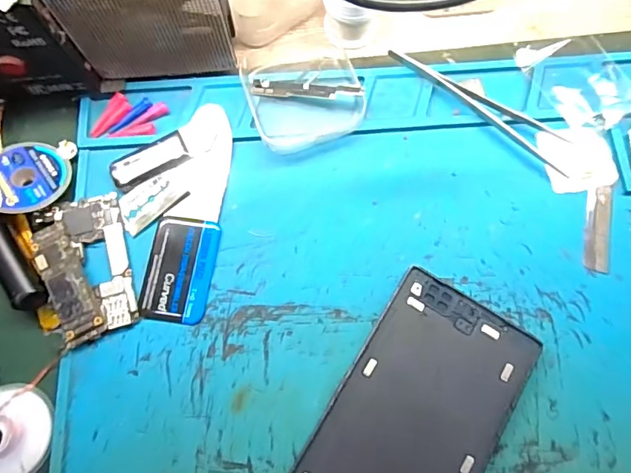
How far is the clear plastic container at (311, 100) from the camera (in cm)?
28.1
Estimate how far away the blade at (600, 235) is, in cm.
26.7
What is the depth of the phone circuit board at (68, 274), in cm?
25.7
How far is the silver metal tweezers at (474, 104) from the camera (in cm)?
28.5
